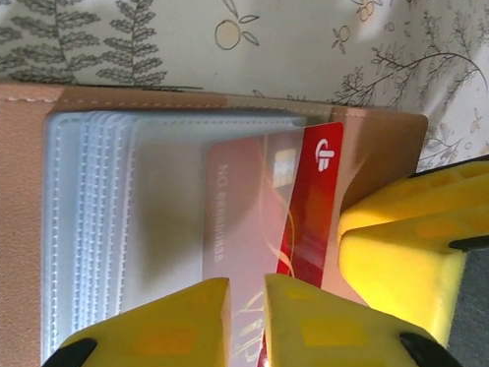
**Looking through the gripper camera, what's the vertical distance between the gripper's aim line and the tan holder at [12, 242]?**
up: 2.1 cm

**Looking through the gripper camera, what's the vertical distance between the gripper's aim line and the red card at [316, 203]?**
up: 0.3 cm

**Which way should I jog the tool to line it up with the red card at [316, 203], left or right?**
right

